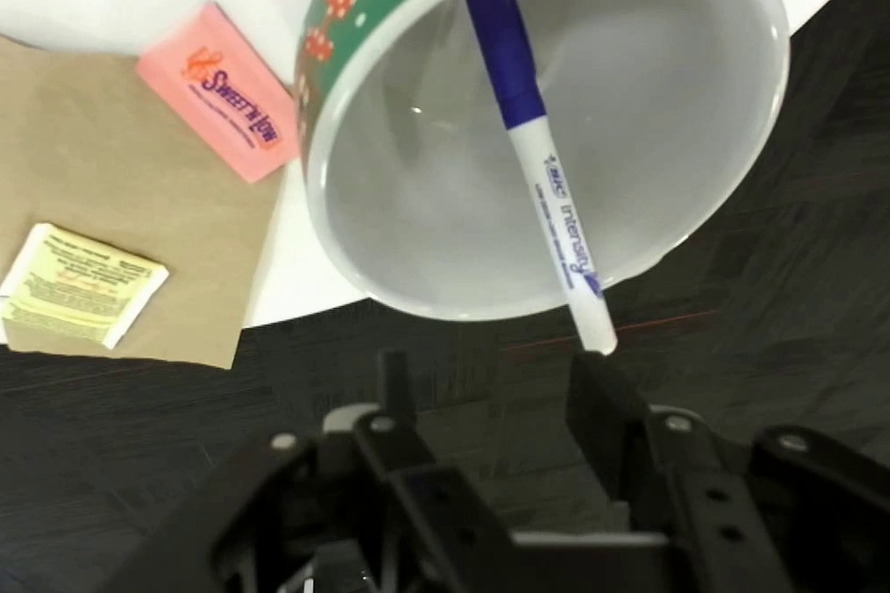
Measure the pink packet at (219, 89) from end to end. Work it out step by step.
Real size ≈ 5.9 cm
Edges: (174, 35), (282, 164)
Size in pixels = sqrt((282 - 174)^2 + (164 - 35)^2) = 168 px
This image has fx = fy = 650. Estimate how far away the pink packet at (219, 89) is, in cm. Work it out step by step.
Distance from the camera = focal length * real size / size in pixels = 650 * 5.9 / 168 = 22.8 cm
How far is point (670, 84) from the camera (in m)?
0.185
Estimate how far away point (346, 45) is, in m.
0.143
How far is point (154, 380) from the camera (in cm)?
164.9
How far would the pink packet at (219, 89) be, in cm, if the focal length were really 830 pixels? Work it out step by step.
Distance from the camera = focal length * real size / size in pixels = 830 * 5.9 / 168 = 29.1 cm
